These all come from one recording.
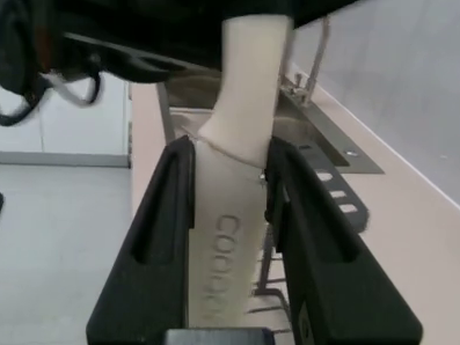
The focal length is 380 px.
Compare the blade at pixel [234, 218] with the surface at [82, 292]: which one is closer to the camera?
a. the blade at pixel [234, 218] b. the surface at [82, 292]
a
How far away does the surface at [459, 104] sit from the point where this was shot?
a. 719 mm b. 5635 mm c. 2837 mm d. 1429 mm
a
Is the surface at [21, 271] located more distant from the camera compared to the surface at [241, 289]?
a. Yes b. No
a
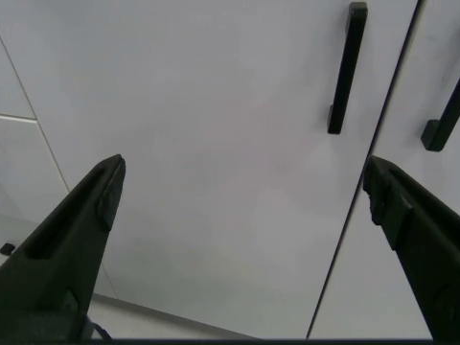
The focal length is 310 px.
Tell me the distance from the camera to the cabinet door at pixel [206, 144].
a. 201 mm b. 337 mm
b
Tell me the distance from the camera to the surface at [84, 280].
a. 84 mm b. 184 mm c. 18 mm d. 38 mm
a
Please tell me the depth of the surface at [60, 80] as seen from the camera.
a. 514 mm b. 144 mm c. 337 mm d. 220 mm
c
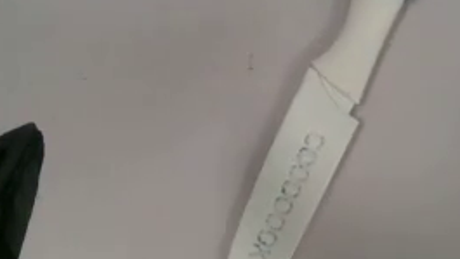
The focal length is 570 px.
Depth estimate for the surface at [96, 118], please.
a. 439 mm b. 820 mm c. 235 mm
c
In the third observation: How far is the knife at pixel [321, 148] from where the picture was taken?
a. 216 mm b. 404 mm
a
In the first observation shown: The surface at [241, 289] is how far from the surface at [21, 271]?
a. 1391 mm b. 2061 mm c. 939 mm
a
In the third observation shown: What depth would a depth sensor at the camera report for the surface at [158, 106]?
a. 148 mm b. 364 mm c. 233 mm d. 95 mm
c
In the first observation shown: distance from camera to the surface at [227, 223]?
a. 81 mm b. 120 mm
b
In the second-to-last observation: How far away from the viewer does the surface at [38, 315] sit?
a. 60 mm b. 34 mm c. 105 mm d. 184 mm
a
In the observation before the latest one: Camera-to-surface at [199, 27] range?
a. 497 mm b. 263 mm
b
